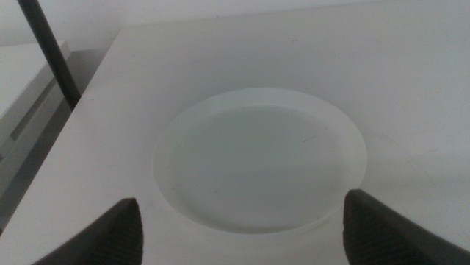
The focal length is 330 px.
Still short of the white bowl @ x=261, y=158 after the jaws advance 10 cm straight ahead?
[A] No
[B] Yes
B
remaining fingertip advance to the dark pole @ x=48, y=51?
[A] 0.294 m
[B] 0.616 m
A
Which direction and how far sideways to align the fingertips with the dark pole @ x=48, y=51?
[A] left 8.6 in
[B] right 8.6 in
A
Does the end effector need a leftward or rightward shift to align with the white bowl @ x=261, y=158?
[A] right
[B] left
A
